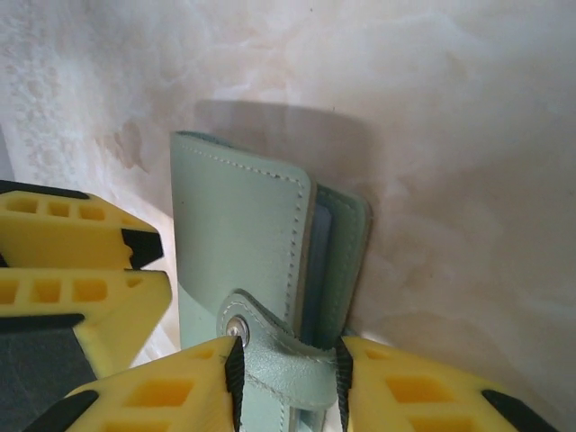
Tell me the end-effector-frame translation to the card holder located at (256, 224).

left: 0.4in, up: 1.2in, forward: 0.7in

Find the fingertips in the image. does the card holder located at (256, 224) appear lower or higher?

higher

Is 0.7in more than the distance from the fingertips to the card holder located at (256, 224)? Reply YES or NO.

NO

